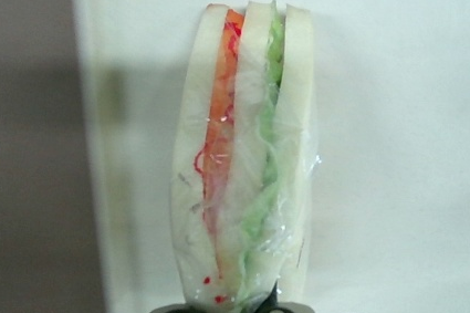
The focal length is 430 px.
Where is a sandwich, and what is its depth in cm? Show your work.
Location: (244, 157)
Endpoints: (172, 191), (308, 204)
Size in the image = sqrt((308 - 172)**2 + (204 - 191)**2) = 137 px
True size ~ 4.9 cm
Depth = focal length * true size / size in the image = 430 * 4.9 / 137 = 15.4 cm
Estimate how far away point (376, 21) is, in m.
0.213
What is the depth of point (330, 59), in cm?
21.5
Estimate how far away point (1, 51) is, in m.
0.204
